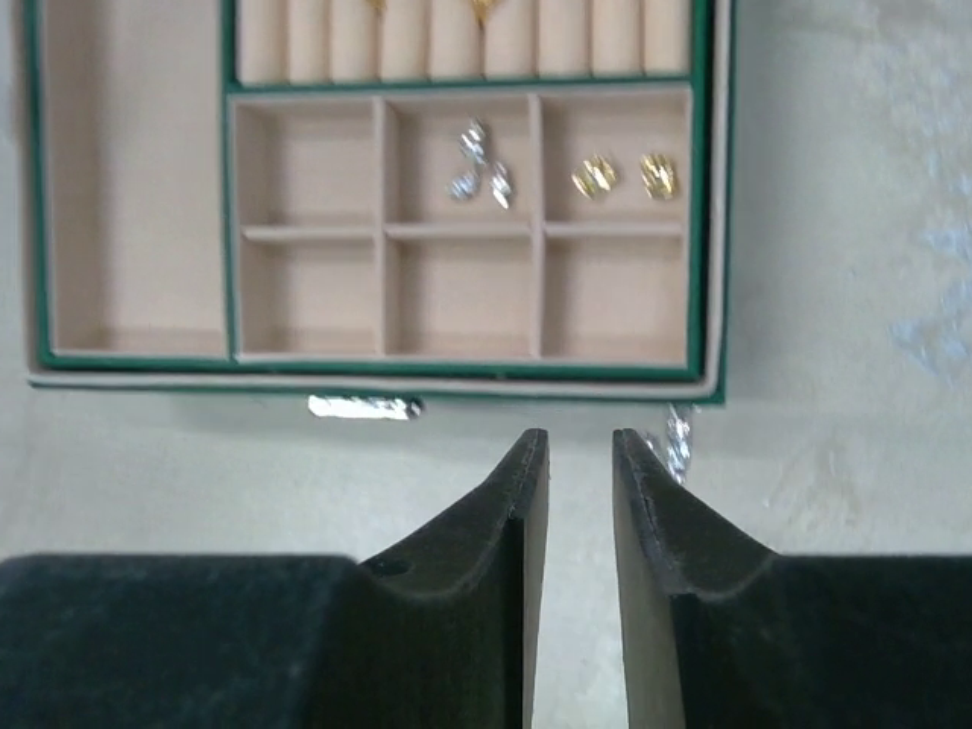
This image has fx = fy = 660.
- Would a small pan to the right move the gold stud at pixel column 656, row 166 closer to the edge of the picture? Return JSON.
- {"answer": "no"}
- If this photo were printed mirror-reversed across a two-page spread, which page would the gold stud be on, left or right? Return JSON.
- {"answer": "left"}
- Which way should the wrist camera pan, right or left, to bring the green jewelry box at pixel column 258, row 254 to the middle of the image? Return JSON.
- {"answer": "left"}
